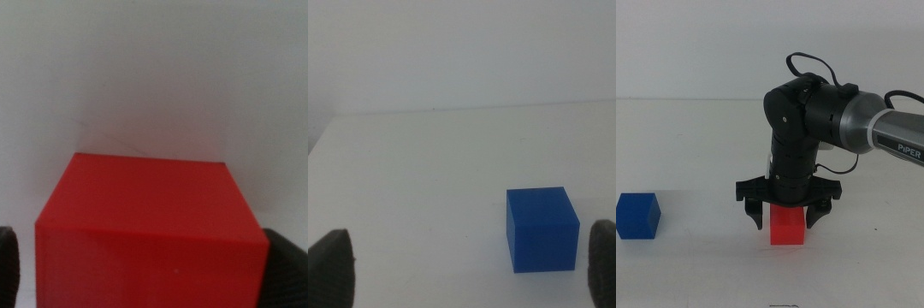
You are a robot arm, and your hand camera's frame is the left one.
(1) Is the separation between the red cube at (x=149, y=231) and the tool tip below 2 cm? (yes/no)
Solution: no
